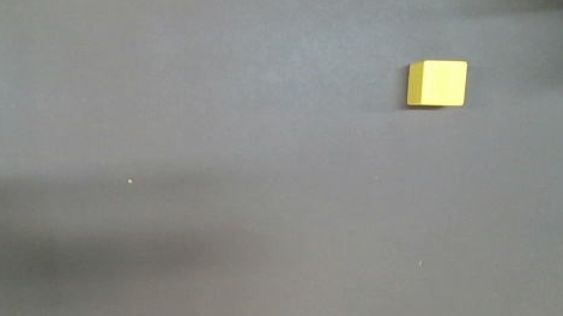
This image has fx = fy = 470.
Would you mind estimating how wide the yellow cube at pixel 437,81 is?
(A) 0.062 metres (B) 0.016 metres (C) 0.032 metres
(A) 0.062 metres
